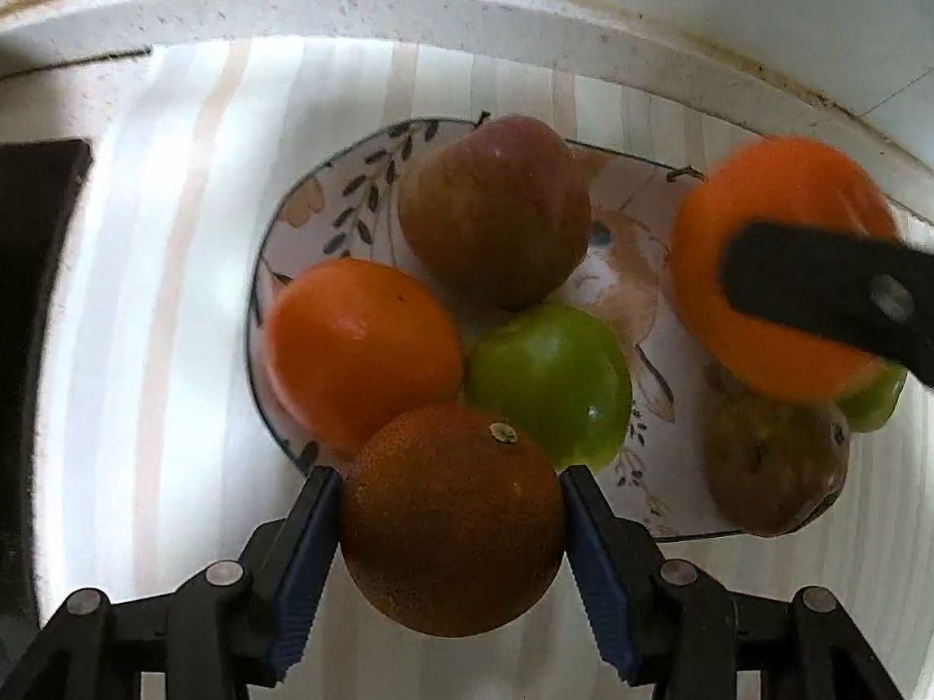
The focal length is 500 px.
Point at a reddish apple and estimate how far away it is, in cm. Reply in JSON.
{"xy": [493, 209], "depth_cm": 14.2}
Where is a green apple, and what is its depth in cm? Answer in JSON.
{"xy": [550, 384], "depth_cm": 14.2}
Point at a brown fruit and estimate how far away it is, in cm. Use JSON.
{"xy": [774, 469], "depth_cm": 14.7}
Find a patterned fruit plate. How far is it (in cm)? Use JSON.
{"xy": [314, 192], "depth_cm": 17.4}
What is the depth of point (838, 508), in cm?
21.8
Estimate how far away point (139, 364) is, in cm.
17.8
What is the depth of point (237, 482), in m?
0.177
